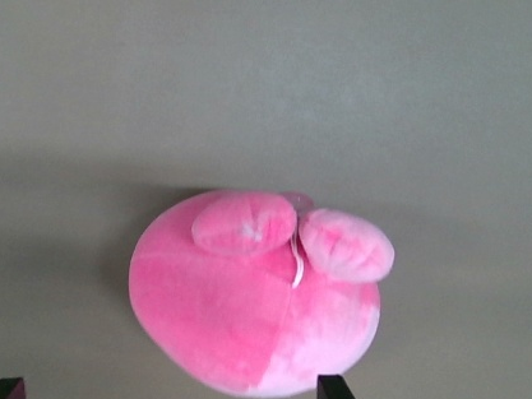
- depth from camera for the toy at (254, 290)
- 295 mm
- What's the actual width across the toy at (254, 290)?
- 172 mm
